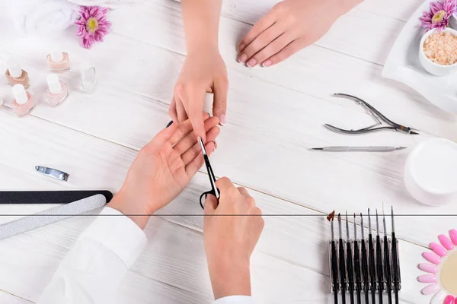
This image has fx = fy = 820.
### is the nail polish bottle @ 55,90 thinner than 60 mm across
Write 1 for yes and 0 for no.
1

### The metal manicure tool @ 375,116, length end to end? Answer in a sentence.
The overall length of the metal manicure tool @ 375,116 works out to 124 mm.

### What is the distance between the metal manicure tool @ 375,116 and the nail polish bottle @ 55,90, measured point to point? Answer in a sentence.
The vector from the metal manicure tool @ 375,116 to the nail polish bottle @ 55,90 has a length of 421 mm.

